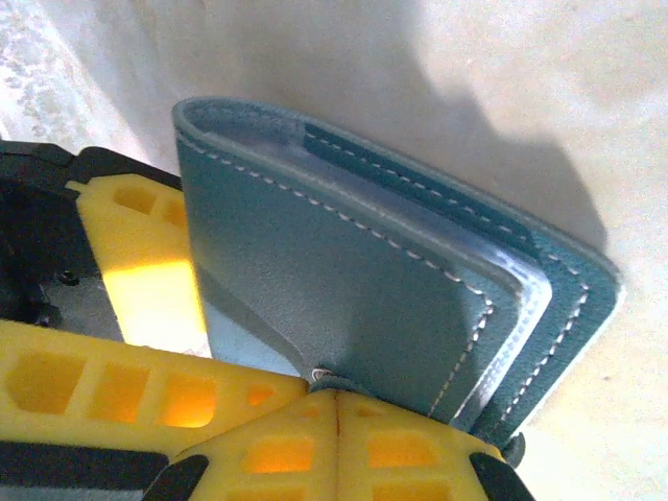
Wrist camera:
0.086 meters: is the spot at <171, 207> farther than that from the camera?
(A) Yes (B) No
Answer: (A) Yes
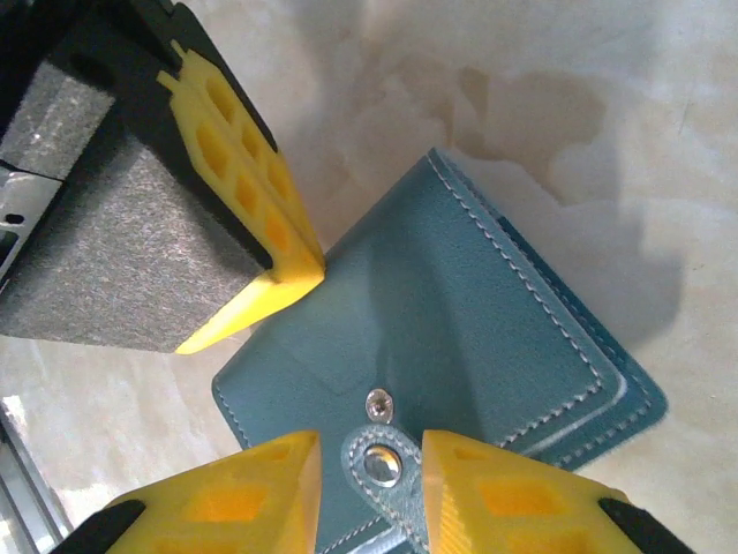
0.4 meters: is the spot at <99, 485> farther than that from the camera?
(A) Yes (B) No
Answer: (B) No
